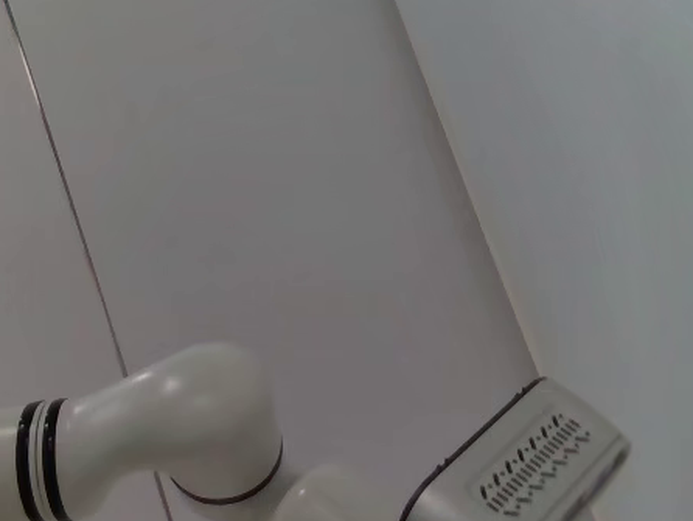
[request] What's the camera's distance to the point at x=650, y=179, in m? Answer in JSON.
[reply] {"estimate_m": 0.704}
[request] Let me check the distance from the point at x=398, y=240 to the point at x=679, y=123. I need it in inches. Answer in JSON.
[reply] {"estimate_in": 12.9}
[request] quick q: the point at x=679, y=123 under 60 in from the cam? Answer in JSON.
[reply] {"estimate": true}
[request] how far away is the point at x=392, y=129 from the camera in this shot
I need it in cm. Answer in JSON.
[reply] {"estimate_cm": 94.8}
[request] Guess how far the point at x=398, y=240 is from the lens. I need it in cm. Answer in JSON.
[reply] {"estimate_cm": 93.2}
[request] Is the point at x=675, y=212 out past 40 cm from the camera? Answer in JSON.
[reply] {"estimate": true}
